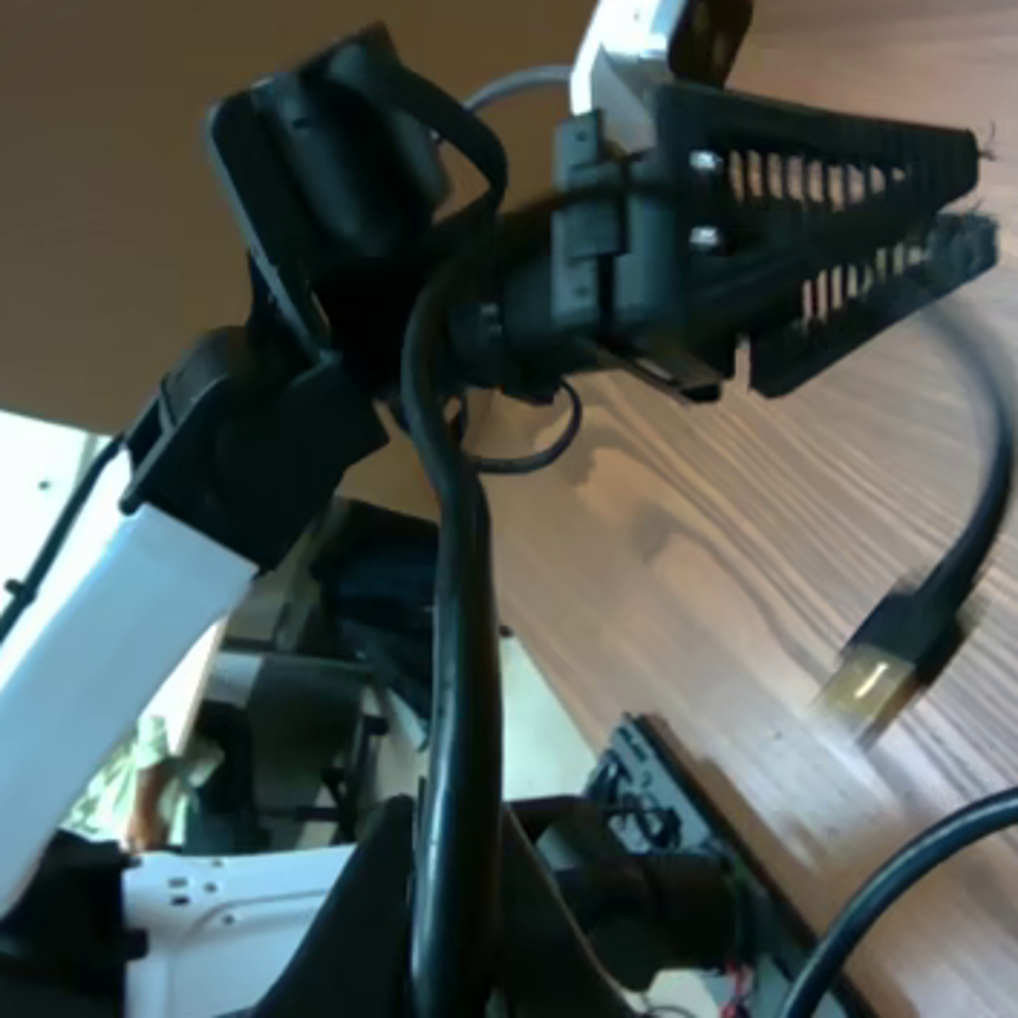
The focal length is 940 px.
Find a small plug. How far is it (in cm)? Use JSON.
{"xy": [904, 644], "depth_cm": 49.3}
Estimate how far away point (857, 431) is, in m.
0.548
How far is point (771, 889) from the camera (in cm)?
52.7
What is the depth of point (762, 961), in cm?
50.3
